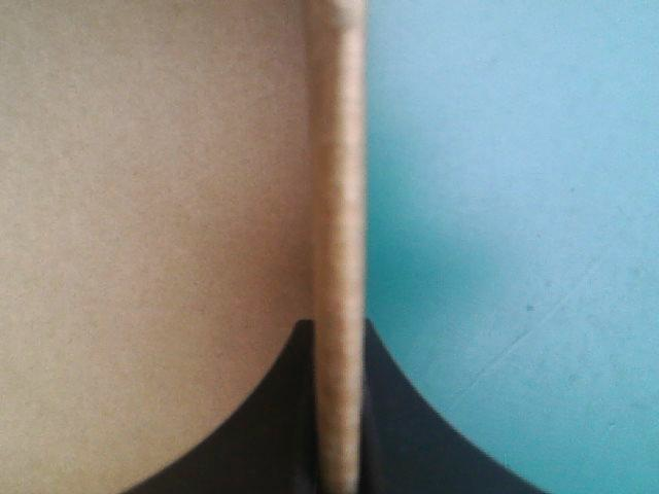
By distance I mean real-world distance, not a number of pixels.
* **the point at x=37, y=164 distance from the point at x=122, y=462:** 10.5 cm.
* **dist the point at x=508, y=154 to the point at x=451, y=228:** 2.8 cm.
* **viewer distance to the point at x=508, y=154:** 15.3 cm.
